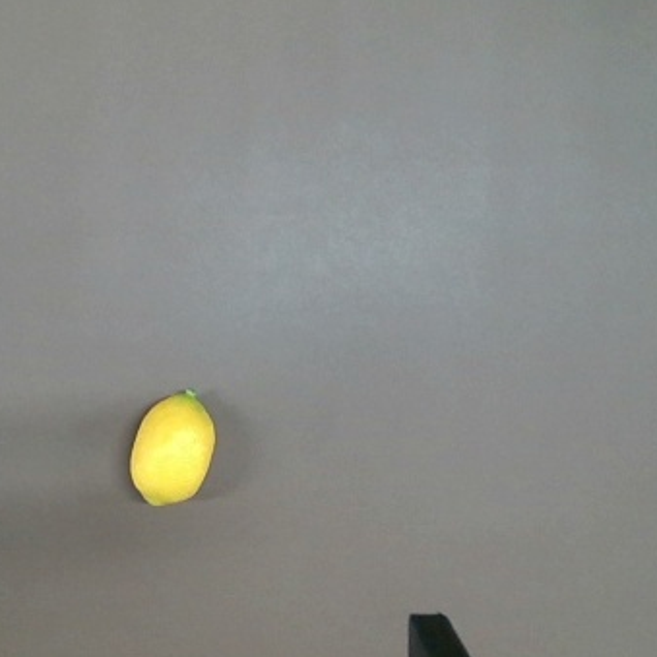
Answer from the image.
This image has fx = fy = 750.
Edge to edge, how wide is the lemon? A rough figure will do.
approximately 6 centimetres

From where this photo was taken, how far away is the lemon? A rough figure will do.
approximately 56 centimetres

